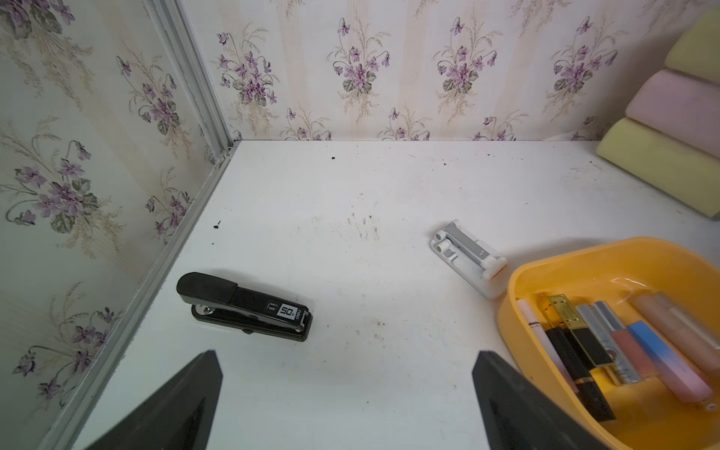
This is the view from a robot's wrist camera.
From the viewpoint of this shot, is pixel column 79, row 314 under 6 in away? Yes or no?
No
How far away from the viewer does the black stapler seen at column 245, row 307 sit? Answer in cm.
Approximately 27.3 cm
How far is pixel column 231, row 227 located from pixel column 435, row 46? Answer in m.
Approximately 0.476 m
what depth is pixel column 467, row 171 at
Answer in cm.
Approximately 49.8 cm
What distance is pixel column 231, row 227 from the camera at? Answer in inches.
Approximately 16.2 in
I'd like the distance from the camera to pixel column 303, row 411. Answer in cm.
Approximately 25.0 cm
